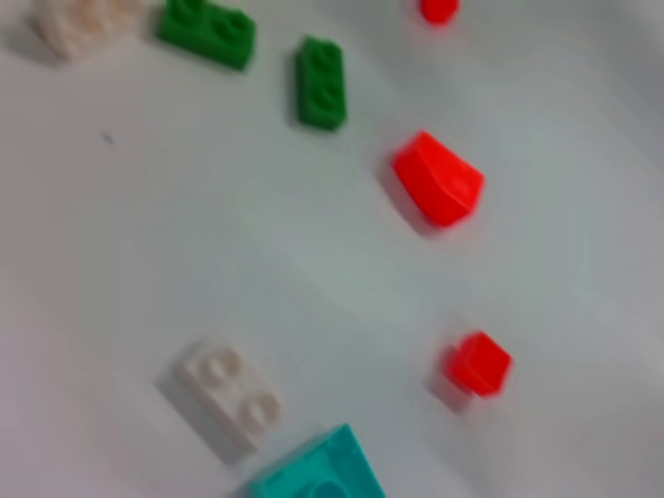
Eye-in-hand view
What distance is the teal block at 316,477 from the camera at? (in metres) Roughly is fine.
Estimated at 0.18 meters.
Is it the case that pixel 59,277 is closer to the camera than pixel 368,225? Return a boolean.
True
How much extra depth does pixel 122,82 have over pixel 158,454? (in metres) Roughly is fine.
0.03 meters farther.
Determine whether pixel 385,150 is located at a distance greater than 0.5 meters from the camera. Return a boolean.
False
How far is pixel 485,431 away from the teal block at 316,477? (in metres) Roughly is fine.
The distance is about 0.07 meters.
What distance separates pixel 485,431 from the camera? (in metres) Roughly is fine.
Looks like 0.22 meters.
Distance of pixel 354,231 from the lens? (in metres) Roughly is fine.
Maybe 0.22 meters.
